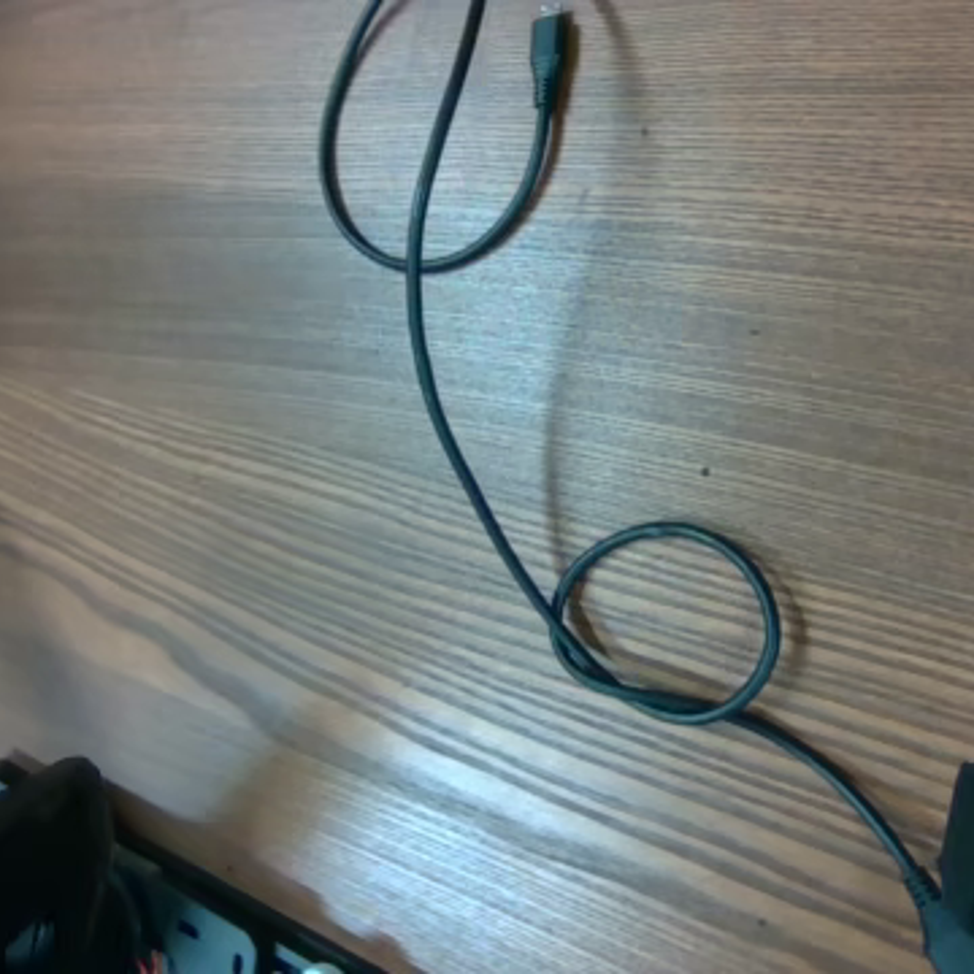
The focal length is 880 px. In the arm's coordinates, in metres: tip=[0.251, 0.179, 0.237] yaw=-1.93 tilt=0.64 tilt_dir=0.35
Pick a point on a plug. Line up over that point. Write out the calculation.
Plug: at (547, 50)
Where the gripper would land: (841, 609)
Error right in the image ≈ -0.114 m
Error up in the image ≈ 0.229 m
Image right, in the arm's axes = (cos(yaw), sin(yaw)) = (cos(-1.93), sin(-1.93)) = (-0.352, -0.936)
Image up, in the arm's axes = (-sin(yaw), cos(yaw)) = (0.936, -0.352)
Move = error right · image right + error up · image up = -0.114 · (-0.352, -0.936) + 0.229 · (0.936, -0.352) = (0.254, 0.026) m
Goal = tip + move = (0.251, 0.179) + (0.254, 0.026) = (0.505, 0.205) m
Length of the move = √(0.254² + 0.026²) = 0.255 m
Lined up before the move (within 0.02 m)? 0.255 ≥ 0.02, so no
